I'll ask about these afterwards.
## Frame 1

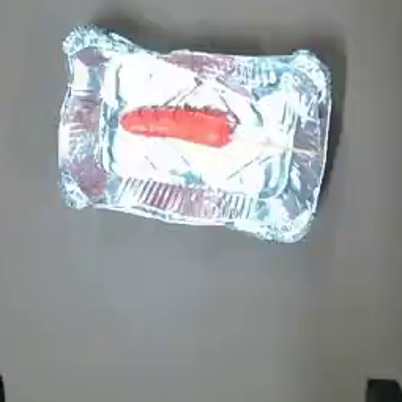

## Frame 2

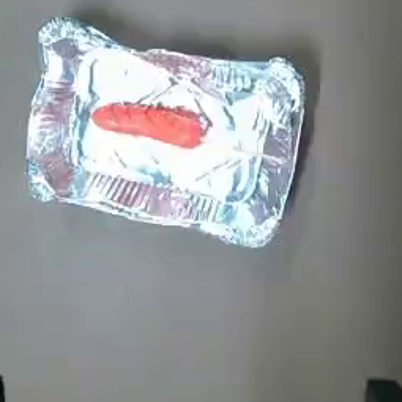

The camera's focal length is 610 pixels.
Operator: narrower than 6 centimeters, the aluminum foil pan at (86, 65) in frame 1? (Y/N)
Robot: N
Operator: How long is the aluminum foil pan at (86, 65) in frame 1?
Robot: Roughly 23.3 centimeters
